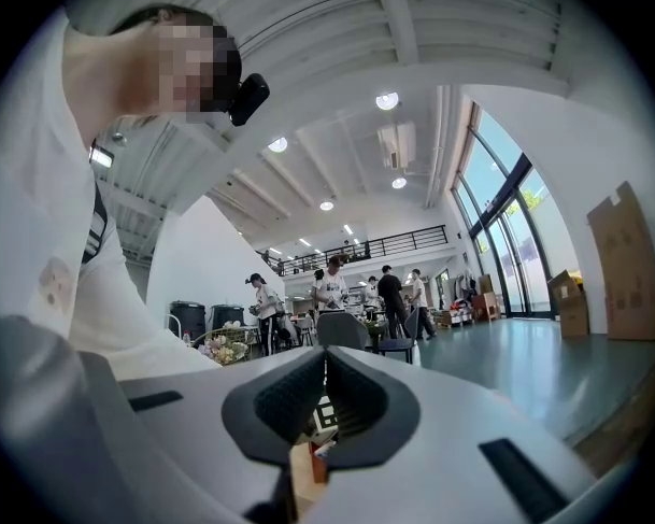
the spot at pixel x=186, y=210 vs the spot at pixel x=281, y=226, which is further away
The spot at pixel x=281, y=226.
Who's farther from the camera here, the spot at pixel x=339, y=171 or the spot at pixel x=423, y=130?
The spot at pixel x=339, y=171.
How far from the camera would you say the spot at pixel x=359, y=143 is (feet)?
14.9 feet.
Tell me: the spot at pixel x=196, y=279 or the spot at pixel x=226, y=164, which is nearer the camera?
The spot at pixel x=226, y=164.
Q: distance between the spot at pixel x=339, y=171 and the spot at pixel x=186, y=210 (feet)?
17.2 feet.
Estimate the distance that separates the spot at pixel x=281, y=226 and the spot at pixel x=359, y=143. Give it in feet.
16.6 feet.
